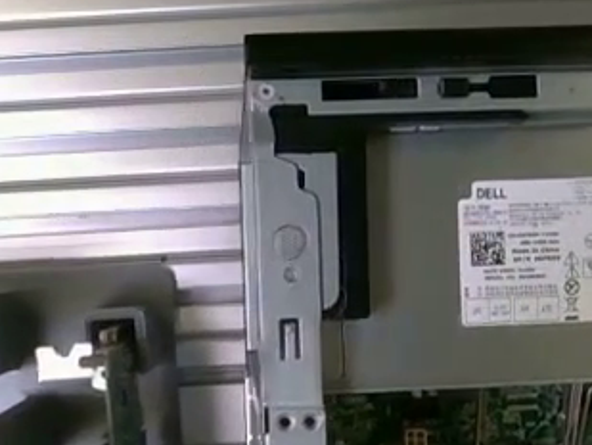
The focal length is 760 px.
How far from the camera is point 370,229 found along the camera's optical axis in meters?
0.226

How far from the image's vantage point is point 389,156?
0.228 m

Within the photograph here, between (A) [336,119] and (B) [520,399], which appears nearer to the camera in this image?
(A) [336,119]

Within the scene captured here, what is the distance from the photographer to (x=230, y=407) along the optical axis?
371mm

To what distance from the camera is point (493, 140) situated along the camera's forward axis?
0.232m

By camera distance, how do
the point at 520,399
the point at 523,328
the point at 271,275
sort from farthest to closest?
the point at 520,399
the point at 523,328
the point at 271,275

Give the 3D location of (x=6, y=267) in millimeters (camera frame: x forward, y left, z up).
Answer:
(367, 144, -22)

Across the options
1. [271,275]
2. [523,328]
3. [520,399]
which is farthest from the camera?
[520,399]

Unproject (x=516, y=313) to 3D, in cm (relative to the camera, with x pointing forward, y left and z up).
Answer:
(22.8, -6.5, -2.7)

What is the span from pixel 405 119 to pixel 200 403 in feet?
0.671

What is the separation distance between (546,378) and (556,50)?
94 millimetres

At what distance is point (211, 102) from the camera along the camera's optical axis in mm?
383

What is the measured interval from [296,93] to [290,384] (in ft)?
0.265

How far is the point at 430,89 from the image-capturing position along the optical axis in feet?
0.725

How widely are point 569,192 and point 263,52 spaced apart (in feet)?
0.326

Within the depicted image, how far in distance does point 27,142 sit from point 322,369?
0.763 ft

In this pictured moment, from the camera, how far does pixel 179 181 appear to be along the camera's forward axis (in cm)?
37.8

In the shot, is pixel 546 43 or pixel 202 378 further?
pixel 202 378

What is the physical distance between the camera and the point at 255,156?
211mm

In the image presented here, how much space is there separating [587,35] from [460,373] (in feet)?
0.334

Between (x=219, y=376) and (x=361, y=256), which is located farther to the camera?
(x=219, y=376)

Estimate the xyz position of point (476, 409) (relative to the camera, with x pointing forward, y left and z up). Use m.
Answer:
(0.365, -0.087, -0.091)

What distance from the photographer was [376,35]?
220 millimetres
